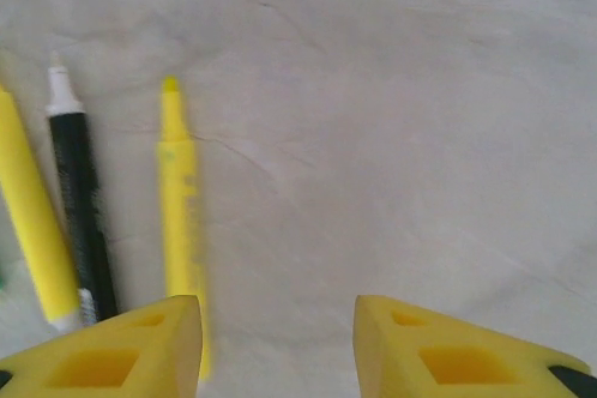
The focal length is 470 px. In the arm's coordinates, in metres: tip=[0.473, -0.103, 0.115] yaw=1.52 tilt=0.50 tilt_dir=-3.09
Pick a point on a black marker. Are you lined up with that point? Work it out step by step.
Black marker: at (79, 186)
Spot straight below the gripper: (290, 241)
Offset right in the picture ≈ -0.082 m
Offset up in the picture ≈ 0.023 m
Picture right, in the arm's axes = (cos(yaw), sin(yaw)) = (cos(1.52), sin(1.52)) = (0.051, 0.999)
Picture up, in the arm's axes = (-sin(yaw), cos(yaw)) = (-0.999, 0.051)
Move = offset right × picture right + offset up × picture up = -0.082 × (0.051, 0.999) + 0.023 × (-0.999, 0.051) = (-0.027, -0.081) m
Target = tip + move = (0.473, -0.103) + (-0.027, -0.081) = (0.446, -0.184) m
Length of the move = √((-0.027)² + (-0.081)²) = 0.085 m
Lined up (within 0.02 m)? 0.085 ≥ 0.02, so no
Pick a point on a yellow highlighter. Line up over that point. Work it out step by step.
Yellow highlighter: at (34, 219)
Spot straight below the gripper: (290, 241)
Offset right in the picture ≈ -0.100 m
Offset up in the picture ≈ 0.010 m
Picture right, in the arm's axes = (cos(yaw), sin(yaw)) = (cos(1.52), sin(1.52)) = (0.051, 0.999)
Picture up, in the arm's axes = (-sin(yaw), cos(yaw)) = (-0.999, 0.051)
Move = offset right × picture right + offset up × picture up = -0.100 × (0.051, 0.999) + 0.010 × (-0.999, 0.051) = (-0.015, -0.099) m
Target = tip + move = (0.473, -0.103) + (-0.015, -0.099) = (0.458, -0.202) m
Length of the move = √((-0.015)² + (-0.099)²) = 0.100 m
Lined up before moving (within 0.02 m)? 0.100 ≥ 0.02, so no
